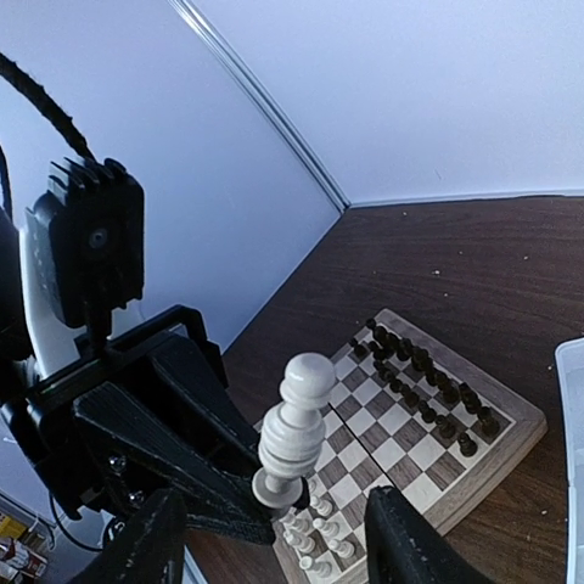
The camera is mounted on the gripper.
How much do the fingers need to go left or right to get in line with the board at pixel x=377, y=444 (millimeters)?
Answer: right 112
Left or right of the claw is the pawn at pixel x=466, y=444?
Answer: right
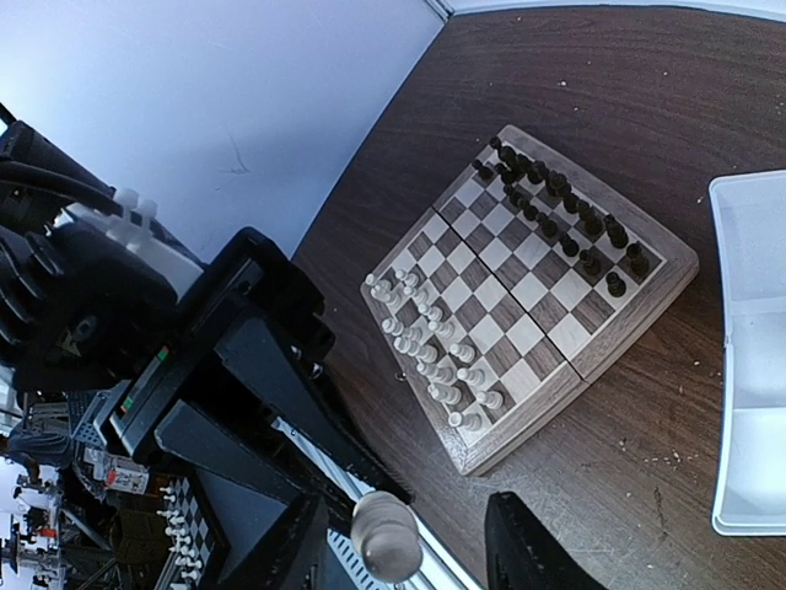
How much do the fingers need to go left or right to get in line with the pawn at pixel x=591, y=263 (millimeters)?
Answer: right 161
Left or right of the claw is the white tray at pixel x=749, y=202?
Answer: right
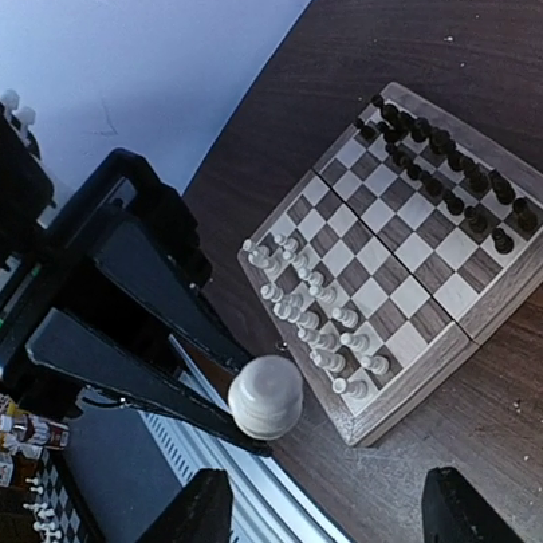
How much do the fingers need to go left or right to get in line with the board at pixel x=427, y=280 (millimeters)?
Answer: right 92
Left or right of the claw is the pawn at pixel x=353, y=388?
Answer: right
